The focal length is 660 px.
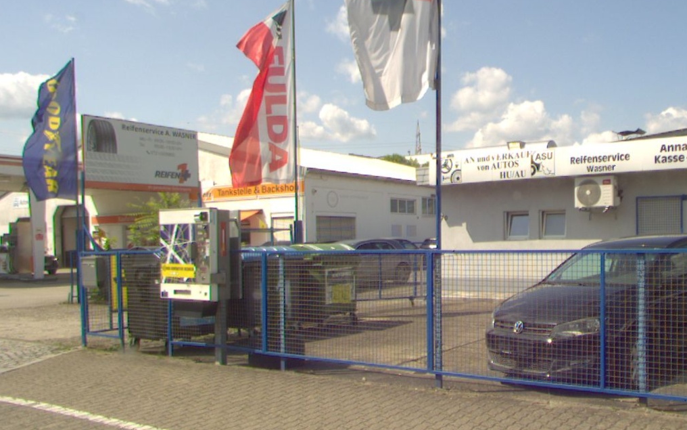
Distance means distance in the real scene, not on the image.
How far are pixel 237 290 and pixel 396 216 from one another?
2805 centimetres

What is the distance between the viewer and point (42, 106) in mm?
17926

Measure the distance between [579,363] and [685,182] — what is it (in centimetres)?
914

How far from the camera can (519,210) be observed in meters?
15.8

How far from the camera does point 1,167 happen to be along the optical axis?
29.6 meters

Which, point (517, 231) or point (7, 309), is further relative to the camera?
point (517, 231)

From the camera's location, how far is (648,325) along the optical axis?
489 cm

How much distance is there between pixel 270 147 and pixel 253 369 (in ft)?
21.0

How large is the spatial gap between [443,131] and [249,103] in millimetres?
7660

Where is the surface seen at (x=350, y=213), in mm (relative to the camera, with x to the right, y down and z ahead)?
(435, -64, 33149)

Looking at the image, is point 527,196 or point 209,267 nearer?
point 209,267

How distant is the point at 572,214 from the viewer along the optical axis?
14834mm

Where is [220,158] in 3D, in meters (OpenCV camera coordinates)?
(-5.94, -2.67, 34.88)

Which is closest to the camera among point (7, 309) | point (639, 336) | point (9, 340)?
point (639, 336)

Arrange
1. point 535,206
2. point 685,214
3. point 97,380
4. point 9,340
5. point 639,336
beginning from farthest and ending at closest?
point 535,206 → point 685,214 → point 9,340 → point 97,380 → point 639,336

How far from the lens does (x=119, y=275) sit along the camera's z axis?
9588 mm

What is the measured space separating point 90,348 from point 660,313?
26.0 ft

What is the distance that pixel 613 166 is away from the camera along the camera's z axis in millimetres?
13585

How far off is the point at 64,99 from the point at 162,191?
8798 mm

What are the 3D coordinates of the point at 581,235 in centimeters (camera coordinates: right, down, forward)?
(547, 43, 1466)

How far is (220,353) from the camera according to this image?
8431mm

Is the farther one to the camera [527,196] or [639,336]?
[527,196]

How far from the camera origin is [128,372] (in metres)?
7.76
